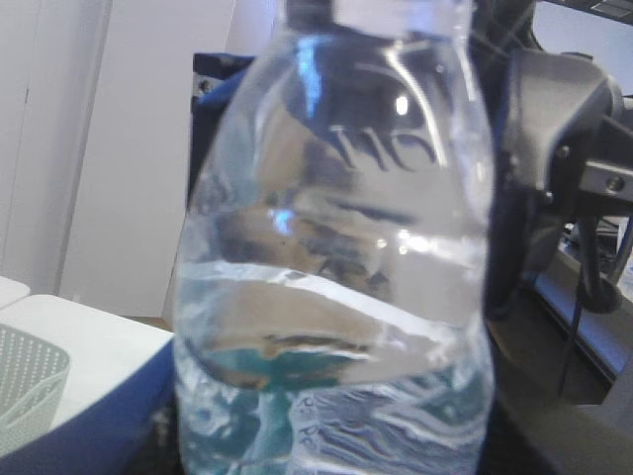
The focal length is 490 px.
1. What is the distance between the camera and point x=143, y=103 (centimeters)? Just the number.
183.0
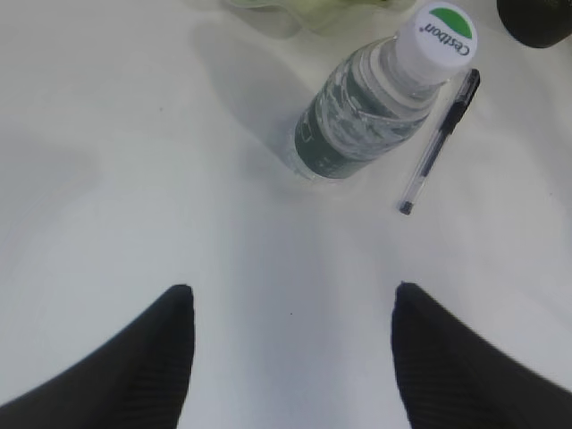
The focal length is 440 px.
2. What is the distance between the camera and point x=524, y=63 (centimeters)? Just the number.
42.0
